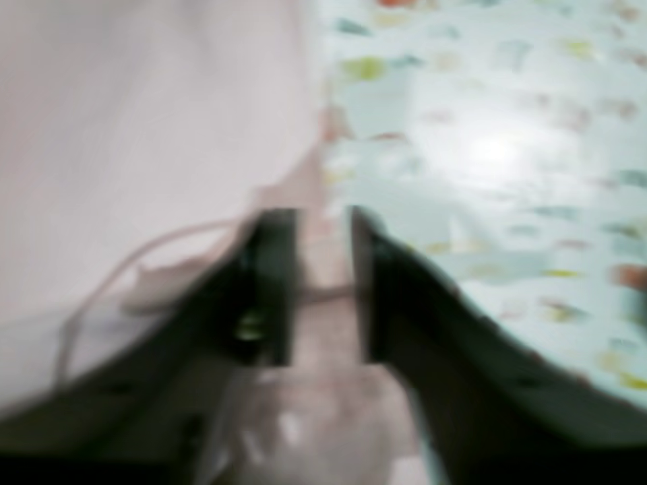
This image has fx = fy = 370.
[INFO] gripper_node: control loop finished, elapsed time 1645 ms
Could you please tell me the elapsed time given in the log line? The elapsed time given in the log line is 1645 ms.
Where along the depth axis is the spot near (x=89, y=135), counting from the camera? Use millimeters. It's about 167 mm away.
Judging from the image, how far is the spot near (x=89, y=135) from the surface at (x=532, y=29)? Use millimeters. 219 mm
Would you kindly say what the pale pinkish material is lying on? The pale pinkish material appears to be lying on a shiny, light surface with a colourful speckled pattern.
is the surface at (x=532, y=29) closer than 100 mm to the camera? no
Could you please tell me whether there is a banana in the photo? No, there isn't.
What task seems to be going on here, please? Possibly handling pale pink fabric
